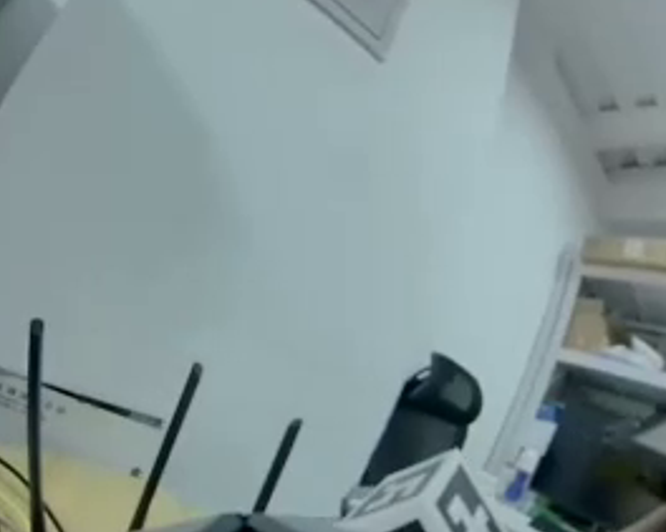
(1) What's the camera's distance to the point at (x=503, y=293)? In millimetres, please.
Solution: 1453 millimetres
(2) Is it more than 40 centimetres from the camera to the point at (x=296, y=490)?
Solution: yes
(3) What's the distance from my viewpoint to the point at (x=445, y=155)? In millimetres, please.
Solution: 859 millimetres
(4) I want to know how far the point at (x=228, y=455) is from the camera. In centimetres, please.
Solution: 57.4 centimetres
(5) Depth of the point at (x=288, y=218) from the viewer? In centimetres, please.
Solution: 62.4 centimetres
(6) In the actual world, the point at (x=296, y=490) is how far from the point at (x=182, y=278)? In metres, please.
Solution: 0.476 metres
